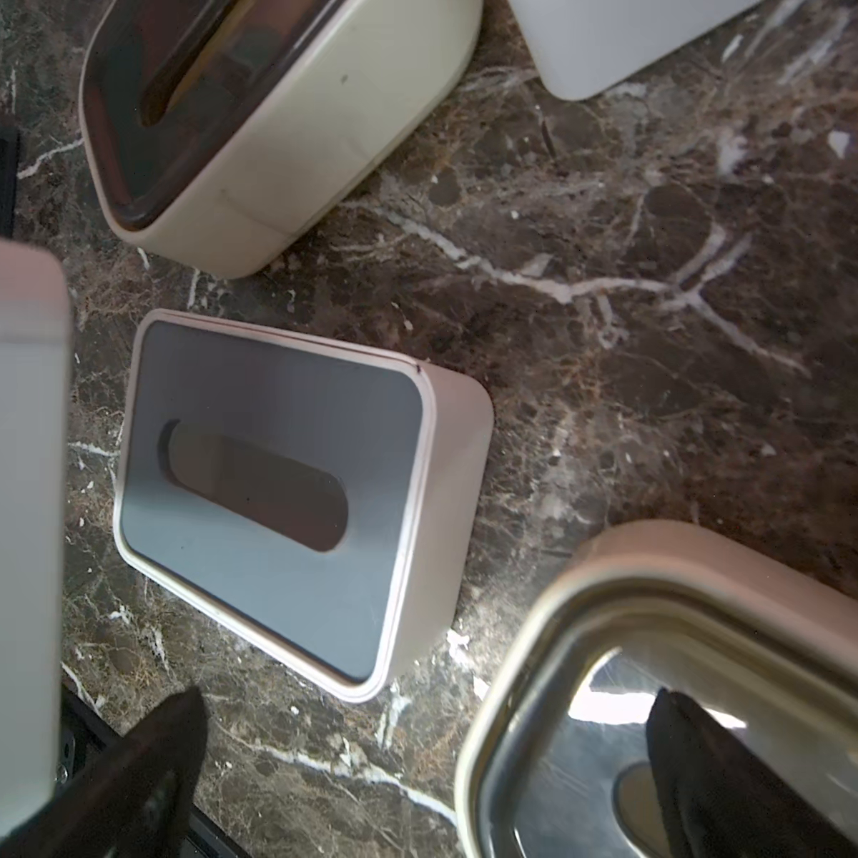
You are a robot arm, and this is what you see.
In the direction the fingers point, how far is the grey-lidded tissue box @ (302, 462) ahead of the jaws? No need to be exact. 11cm
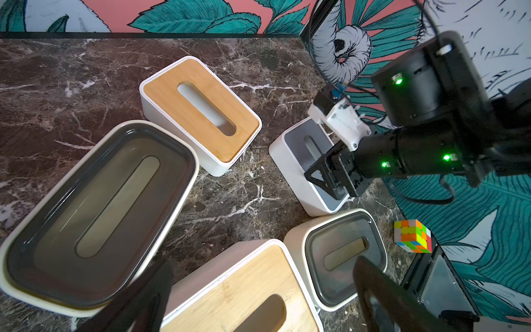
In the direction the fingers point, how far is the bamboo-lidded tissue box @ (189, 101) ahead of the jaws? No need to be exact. 25cm
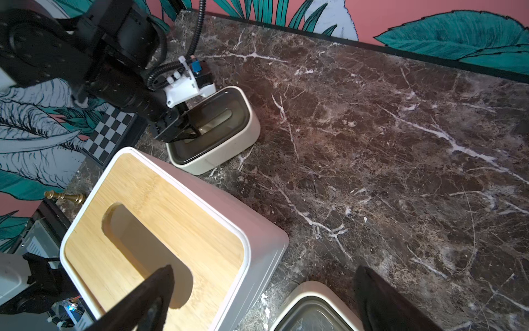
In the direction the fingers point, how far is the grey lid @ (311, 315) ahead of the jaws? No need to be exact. 9cm
